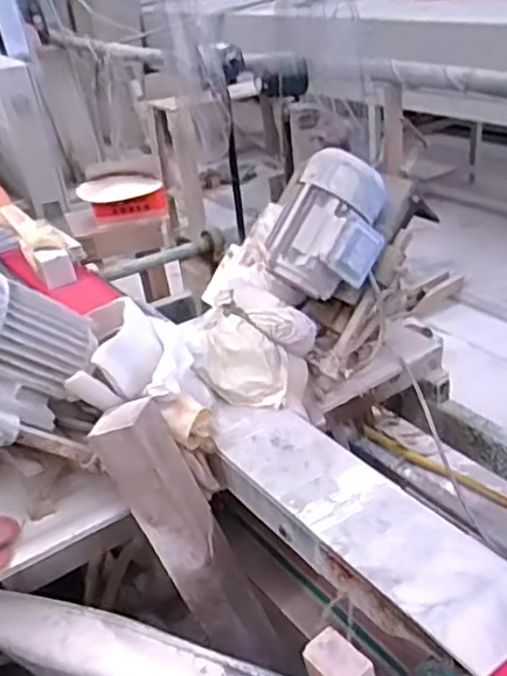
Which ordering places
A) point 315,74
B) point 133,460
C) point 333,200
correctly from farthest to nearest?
1. point 315,74
2. point 333,200
3. point 133,460

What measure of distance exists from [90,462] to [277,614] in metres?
0.415

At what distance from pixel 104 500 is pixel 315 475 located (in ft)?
1.159

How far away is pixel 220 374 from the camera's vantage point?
1.141 metres

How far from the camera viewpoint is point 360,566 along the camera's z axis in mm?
798

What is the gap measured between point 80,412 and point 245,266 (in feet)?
1.769

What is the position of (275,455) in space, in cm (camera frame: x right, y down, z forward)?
(3.3, 18.1, 101.2)

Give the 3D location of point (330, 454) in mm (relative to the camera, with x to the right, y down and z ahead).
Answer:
(117, 179, 1004)

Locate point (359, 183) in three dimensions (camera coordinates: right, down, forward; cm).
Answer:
(17.9, -25.5, 115.4)

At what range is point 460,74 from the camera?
2.260 meters

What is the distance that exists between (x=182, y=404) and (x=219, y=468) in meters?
0.121

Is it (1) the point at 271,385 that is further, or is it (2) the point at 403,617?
(1) the point at 271,385

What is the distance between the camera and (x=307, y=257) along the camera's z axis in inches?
45.56

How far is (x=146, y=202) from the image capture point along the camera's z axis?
7.539 ft

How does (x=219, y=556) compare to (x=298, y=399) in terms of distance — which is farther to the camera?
(x=298, y=399)

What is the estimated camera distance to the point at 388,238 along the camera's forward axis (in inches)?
48.91

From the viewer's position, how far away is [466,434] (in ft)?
4.965

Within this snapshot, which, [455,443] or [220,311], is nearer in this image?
[220,311]

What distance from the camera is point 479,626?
70.7 cm

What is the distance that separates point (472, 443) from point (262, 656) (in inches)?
28.32

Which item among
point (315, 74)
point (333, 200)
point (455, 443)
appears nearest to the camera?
point (333, 200)

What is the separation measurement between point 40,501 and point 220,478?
27.6cm

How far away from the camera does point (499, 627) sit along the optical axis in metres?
0.704
